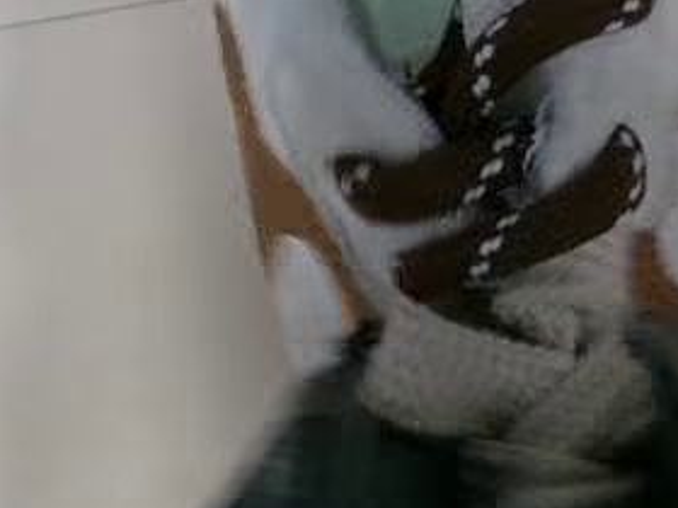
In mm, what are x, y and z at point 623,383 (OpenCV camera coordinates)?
(22, 10, 73)

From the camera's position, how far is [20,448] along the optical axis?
136 mm

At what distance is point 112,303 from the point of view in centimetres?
14.3

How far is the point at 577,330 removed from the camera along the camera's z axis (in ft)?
0.247

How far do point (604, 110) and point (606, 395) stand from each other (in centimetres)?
2.6

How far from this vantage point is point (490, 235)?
79mm

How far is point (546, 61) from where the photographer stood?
0.084 m

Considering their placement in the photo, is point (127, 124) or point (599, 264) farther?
point (127, 124)

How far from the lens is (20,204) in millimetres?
153

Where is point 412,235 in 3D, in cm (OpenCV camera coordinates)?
(0.7, -0.2, 8.3)

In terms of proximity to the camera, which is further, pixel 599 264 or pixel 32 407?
pixel 32 407

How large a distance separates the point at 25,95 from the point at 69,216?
25 millimetres

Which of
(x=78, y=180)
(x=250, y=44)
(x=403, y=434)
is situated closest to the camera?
(x=403, y=434)

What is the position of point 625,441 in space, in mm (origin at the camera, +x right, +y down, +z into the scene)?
(23, 15, 73)

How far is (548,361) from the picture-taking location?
74mm

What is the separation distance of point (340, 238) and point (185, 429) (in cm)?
5.4

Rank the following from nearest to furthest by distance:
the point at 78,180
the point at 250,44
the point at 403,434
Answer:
the point at 403,434
the point at 250,44
the point at 78,180

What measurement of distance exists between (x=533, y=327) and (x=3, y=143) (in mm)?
110

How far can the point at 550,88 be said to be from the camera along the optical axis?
0.084 m

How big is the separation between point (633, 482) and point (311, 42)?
0.051 meters

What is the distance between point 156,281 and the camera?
5.62 inches
